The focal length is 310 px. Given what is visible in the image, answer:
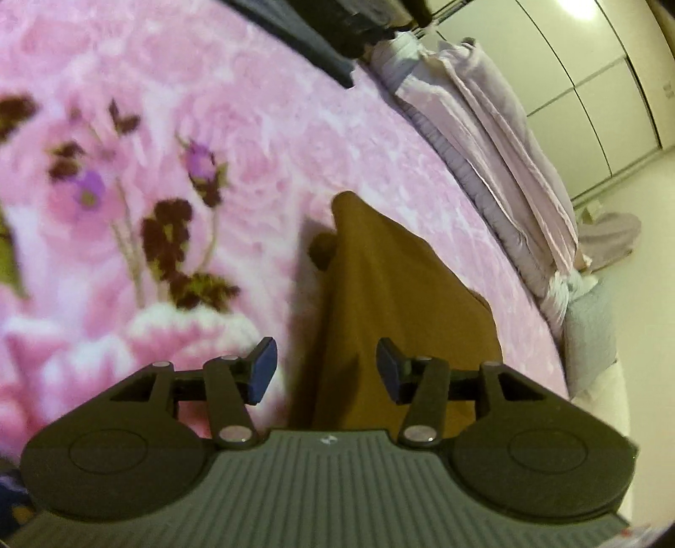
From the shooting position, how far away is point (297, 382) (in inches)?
7.04

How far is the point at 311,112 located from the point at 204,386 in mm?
349

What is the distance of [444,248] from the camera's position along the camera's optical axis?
1.521 ft

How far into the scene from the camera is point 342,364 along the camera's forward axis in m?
0.17

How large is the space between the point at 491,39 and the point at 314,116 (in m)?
1.87

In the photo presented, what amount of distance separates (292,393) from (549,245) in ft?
2.82

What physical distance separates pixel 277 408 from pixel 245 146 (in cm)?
19.7

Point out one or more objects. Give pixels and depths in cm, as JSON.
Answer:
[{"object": "brown garment", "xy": [392, 303], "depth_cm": 22.7}, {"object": "pink rose-patterned blanket", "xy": [262, 105], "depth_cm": 28.0}]

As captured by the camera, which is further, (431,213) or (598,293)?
(598,293)

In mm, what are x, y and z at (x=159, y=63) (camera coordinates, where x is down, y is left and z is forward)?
(-181, 146, 194)

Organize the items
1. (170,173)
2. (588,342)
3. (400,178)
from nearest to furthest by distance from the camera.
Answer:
1. (170,173)
2. (400,178)
3. (588,342)

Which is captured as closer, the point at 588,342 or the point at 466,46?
the point at 466,46

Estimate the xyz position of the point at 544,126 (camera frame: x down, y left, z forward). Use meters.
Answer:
(-0.989, -1.432, 1.565)

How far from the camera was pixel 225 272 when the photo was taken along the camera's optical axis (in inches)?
6.92

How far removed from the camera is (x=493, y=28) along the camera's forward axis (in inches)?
50.11

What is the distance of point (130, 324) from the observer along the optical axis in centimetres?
12.2

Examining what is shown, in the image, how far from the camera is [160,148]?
17.1 centimetres

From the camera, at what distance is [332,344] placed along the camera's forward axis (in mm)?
180
